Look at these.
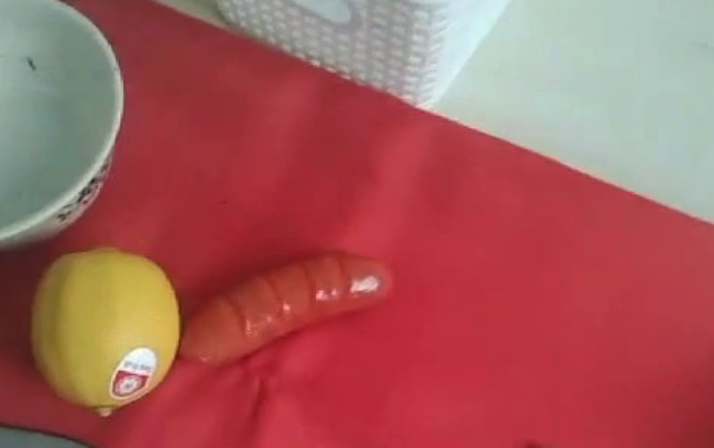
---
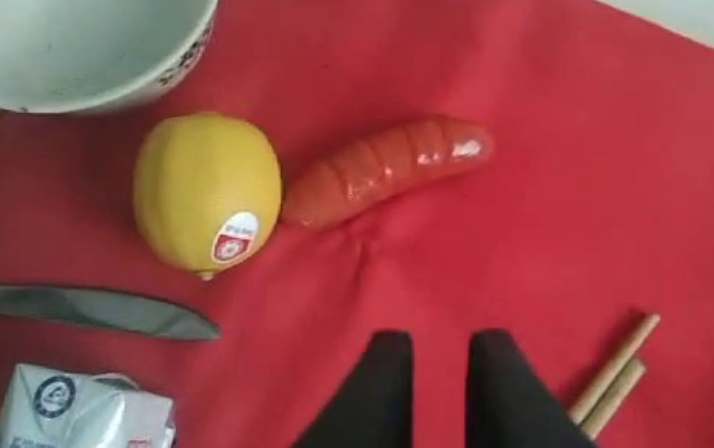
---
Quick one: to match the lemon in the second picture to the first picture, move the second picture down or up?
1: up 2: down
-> 2
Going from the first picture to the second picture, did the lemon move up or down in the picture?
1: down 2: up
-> 2
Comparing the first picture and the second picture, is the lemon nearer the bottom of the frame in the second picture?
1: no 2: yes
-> 1
